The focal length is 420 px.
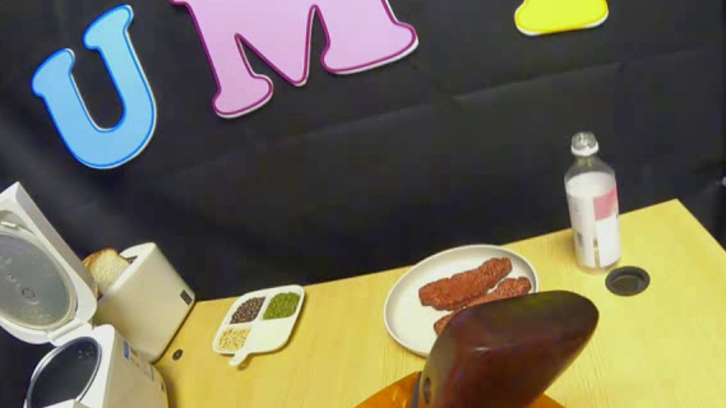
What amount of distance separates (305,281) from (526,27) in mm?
665

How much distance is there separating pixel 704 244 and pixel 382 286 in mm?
460

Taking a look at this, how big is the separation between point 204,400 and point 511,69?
73.3cm

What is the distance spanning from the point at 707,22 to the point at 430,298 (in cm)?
71.8

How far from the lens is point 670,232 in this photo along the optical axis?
1.405ft

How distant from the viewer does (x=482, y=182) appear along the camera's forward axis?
0.675 metres

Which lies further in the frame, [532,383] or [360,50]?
[360,50]

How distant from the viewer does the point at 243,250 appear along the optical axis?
2.614ft

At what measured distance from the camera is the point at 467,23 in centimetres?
55.3

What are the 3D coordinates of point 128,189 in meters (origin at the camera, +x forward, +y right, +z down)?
(0.743, -0.489, -0.029)

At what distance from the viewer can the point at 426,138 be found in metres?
0.649

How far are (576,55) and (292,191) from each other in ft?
1.783

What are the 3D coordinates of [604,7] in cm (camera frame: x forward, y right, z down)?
(50.0, 36.4, -36.1)

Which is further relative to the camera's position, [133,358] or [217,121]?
[217,121]

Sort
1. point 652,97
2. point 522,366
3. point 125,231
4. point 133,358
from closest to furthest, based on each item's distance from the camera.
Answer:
point 522,366
point 133,358
point 652,97
point 125,231

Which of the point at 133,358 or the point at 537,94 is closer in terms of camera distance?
the point at 133,358

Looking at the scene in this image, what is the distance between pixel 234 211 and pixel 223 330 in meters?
0.251

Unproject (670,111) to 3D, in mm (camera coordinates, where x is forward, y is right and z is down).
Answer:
(562, 534, -189)

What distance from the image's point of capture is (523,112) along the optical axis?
1.990ft

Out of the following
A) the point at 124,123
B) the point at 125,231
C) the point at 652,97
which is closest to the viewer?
the point at 652,97

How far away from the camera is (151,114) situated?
0.665 meters

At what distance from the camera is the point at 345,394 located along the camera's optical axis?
440mm

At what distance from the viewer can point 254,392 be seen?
49.3 cm
